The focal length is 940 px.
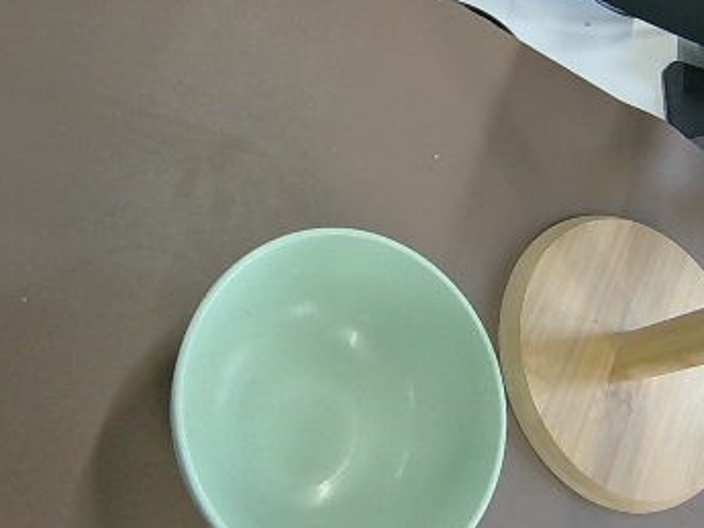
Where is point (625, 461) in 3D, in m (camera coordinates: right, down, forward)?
(0.132, 0.095, 0.457)

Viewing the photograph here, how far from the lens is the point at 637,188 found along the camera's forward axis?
52.4 centimetres

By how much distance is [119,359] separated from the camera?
0.382 m

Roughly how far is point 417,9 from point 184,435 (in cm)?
27.0

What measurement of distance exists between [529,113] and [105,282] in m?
0.246

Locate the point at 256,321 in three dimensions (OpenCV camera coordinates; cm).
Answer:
(-3.8, 2.2, 37.9)

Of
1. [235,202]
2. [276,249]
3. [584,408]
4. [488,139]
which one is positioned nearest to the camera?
[276,249]

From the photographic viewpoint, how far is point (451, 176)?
47.3 centimetres

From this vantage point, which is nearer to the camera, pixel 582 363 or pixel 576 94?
pixel 582 363

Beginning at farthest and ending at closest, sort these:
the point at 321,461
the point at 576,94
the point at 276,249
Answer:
1. the point at 576,94
2. the point at 321,461
3. the point at 276,249

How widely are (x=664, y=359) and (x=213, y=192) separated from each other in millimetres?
224

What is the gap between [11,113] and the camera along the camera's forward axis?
390mm

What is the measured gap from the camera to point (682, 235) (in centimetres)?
52.8

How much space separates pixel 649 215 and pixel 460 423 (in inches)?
7.97

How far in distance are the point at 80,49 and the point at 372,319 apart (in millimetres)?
172

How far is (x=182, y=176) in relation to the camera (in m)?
0.413

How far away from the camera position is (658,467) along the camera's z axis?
46.5 cm

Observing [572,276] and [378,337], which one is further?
[572,276]

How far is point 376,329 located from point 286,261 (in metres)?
0.056

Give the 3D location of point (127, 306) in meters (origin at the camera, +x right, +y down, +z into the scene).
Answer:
(-0.090, 0.017, 0.388)

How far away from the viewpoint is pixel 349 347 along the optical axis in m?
0.404

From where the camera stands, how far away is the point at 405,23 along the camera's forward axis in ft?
1.598

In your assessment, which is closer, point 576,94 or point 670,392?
point 670,392
